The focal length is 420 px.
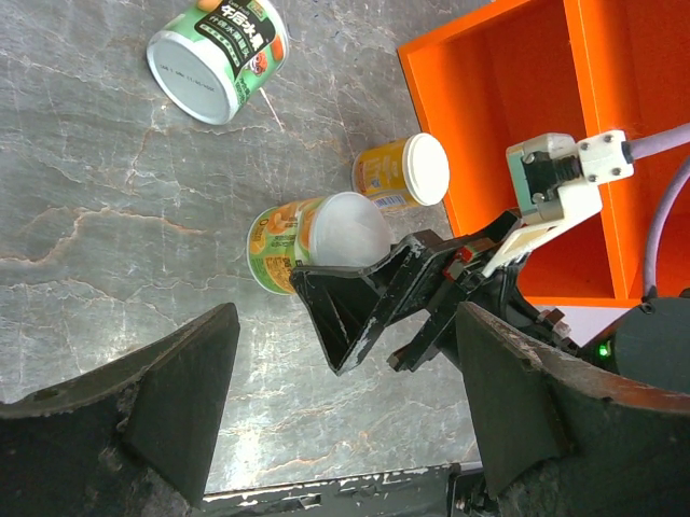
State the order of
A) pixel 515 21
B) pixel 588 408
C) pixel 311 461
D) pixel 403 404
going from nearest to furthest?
pixel 588 408
pixel 311 461
pixel 403 404
pixel 515 21

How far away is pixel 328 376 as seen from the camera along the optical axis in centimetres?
38.8

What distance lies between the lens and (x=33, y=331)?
230 millimetres

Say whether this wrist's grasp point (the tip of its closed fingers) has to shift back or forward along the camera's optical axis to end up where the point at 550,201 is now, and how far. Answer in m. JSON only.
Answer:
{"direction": "forward", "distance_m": 0.046}

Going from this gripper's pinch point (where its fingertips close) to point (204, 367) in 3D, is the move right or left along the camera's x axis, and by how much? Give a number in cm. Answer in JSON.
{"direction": "left", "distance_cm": 3.8}

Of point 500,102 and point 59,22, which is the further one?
point 500,102

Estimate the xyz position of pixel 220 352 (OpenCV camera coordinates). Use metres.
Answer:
(-0.040, 0.029, 0.129)

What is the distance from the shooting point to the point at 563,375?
0.082 meters

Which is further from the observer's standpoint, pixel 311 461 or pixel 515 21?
pixel 515 21

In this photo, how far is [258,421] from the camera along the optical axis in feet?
1.090

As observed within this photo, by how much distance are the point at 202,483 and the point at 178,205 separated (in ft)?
0.718

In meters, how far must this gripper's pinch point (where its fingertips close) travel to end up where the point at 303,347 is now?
0.230

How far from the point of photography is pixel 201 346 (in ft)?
0.372

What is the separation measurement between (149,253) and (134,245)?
0.036 feet

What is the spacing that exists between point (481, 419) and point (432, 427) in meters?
0.425

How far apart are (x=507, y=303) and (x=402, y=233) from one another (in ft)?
0.844

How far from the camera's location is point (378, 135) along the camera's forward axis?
45.4 centimetres

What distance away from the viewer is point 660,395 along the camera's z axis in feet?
0.227

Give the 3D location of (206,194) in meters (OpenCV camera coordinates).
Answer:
(-0.106, -0.047, 0.308)

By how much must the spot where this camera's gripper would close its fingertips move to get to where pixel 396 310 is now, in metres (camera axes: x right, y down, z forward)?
(0.024, 0.007, 0.058)

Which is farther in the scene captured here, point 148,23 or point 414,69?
point 414,69

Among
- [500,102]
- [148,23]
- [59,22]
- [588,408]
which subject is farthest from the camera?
[500,102]

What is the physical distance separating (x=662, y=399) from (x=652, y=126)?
0.636 m

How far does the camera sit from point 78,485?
0.065 m

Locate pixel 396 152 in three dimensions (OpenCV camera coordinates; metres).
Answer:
(0.041, -0.096, 0.383)

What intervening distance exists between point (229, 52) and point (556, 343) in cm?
25.0

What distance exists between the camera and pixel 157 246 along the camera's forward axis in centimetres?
28.1
